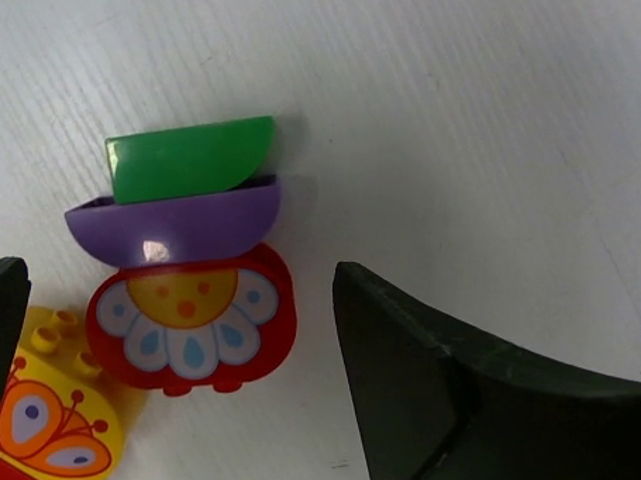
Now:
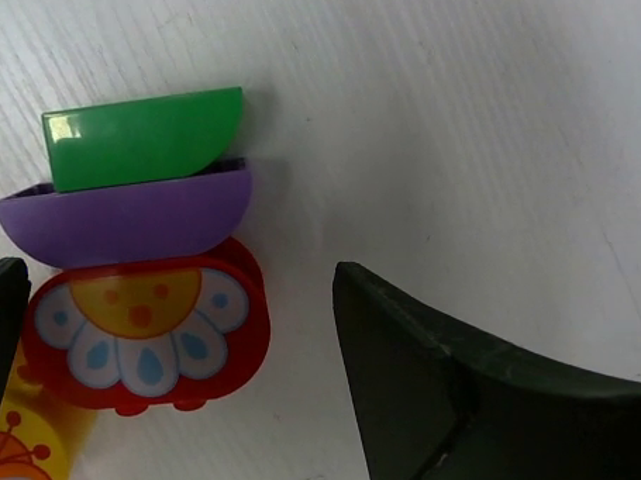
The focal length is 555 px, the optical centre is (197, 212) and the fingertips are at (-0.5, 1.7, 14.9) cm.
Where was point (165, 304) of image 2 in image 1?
[207, 299]
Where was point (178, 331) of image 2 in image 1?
[217, 322]
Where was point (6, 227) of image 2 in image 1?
[75, 233]
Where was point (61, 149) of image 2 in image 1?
[120, 169]
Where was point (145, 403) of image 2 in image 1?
[189, 385]
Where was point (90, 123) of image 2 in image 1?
[144, 147]
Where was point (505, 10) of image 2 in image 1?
[505, 43]
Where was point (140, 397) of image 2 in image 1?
[184, 379]
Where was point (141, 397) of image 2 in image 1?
[186, 379]
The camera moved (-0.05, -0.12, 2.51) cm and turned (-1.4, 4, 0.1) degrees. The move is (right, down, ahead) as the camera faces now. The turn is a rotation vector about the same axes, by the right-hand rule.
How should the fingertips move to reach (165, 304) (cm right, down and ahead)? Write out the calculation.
Match in image 1: (207, 299)
Lens distortion: small
Without the rotation = (207, 299) rotated by (1.4, -4, -0.1) degrees = (168, 285)
Shift in y = 285 - 304 = -19 px
Pixels from centre = 285 - 212 = 73 px
Depth = (focal length * move down - pixels from centre * move ahead) / shift = (555 * (-0.12) - 73 * 2.51) / (-19) = (-66.6 - 183.23) / (-19) = -249.83 / (-19) = 13.1 cm
Right of the camera = (x - centre x) * depth / focal length = (165 - 197) * 13.1 / 555 = -0.8 cm
Down from the camera = (y - centre y) * depth / focal length = (304 - 212) * 13.1 / 555 = 2.2 cm
Offset = (right, down, depth) - fingertips = (-0.8, 2.2, 13.1) - (-0.5, 1.7, 14.9) = (-0.3, 0.5, -1.8) cm
Between the fingers? maybe
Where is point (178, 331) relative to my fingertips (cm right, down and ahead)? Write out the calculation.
Match in image 1: (217, 322)
Lens distortion: small
Without the rotation = (217, 322) rotated by (1.4, -4, -0.1) degrees = (178, 308)
Shift in y = 308 - 331 = -23 px
Pixels from centre = 308 - 212 = 96 px
Depth = (focal length * move down - pixels from centre * move ahead) / shift = (555 * (-0.12) - 96 * 2.51) / (-23) = (-66.6 - 240.96) / (-23) = -307.56 / (-23) = 13.4 cm
Right of the camera = (x - centre x) * depth / focal length = (178 - 197) * 13.4 / 555 = -0.5 cm
Down from the camera = (y - centre y) * depth / focal length = (331 - 212) * 13.4 / 555 = 2.9 cm
Offset = (right, down, depth) - fingertips = (-0.5, 2.9, 13.4) - (-0.5, 1.7, 14.9) = (0.0, 1.2, -1.5) cm
Between the fingers? yes
